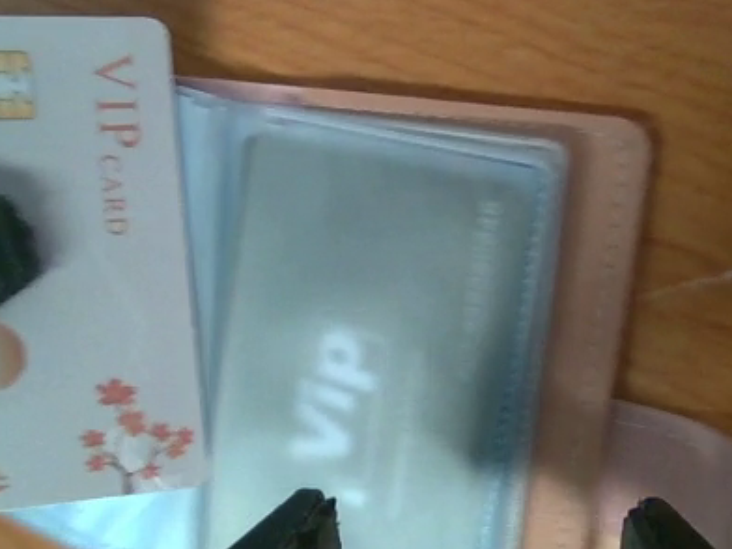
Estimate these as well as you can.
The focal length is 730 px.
[request] If the robot clears objects from left to right in the image, which does it pick first, the white card @ [56, 271] or the grey card @ [368, 383]?
(a) the white card
(b) the grey card
[reply] (a)
[request] To grab the grey card @ [368, 383] from the side while staying clear of the white card @ [56, 271], approach from its right or left side, camera's view?
(a) left
(b) right
[reply] (b)
[request] Looking from the bottom of the picture upward, is the white card @ [56, 271] seen later than the grey card @ [368, 383]?
(a) no
(b) yes
[reply] (b)
[request] Cropping away the lower part of the picture bit by bit, which of the white card @ [56, 271] or the grey card @ [368, 383] is the last to remain?
(a) the white card
(b) the grey card
[reply] (a)
